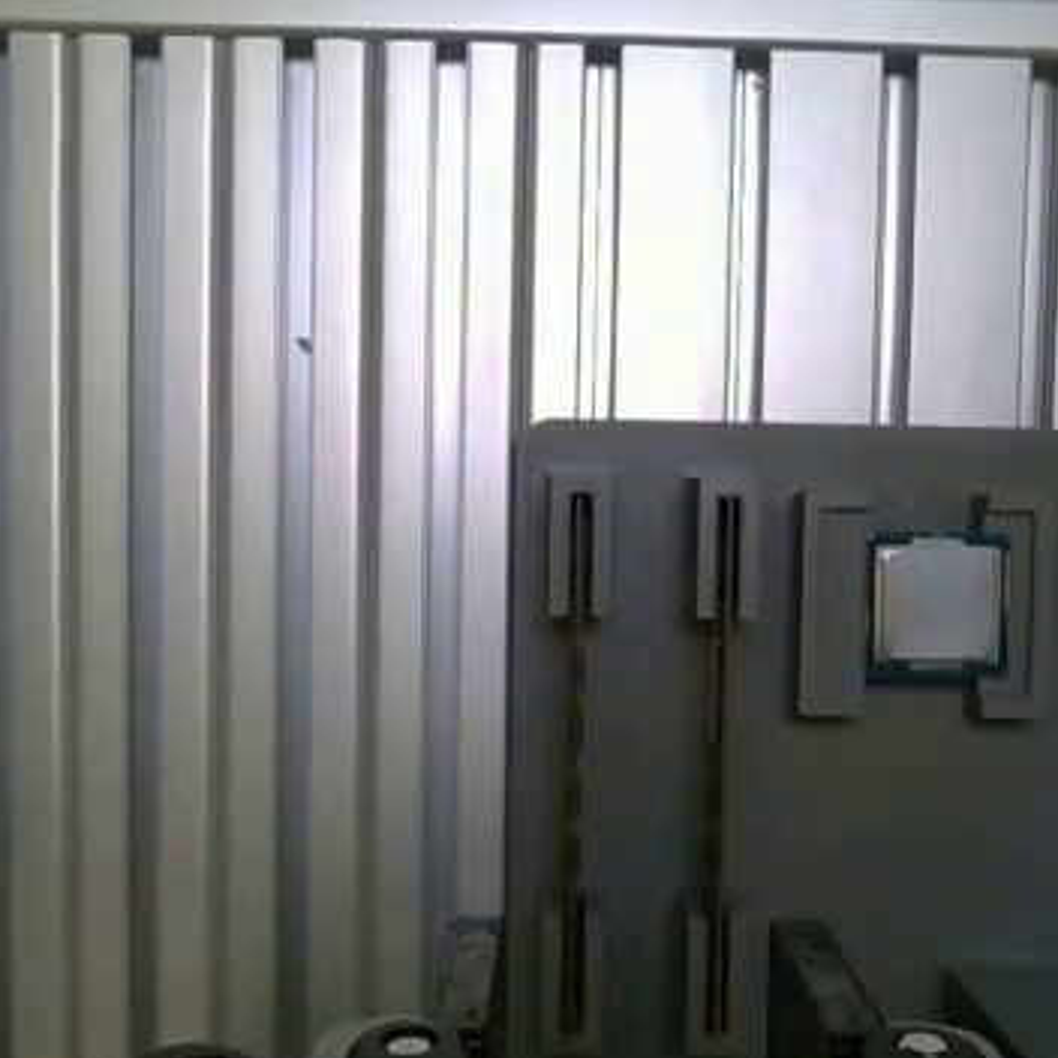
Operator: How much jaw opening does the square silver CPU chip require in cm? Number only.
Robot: 3.4
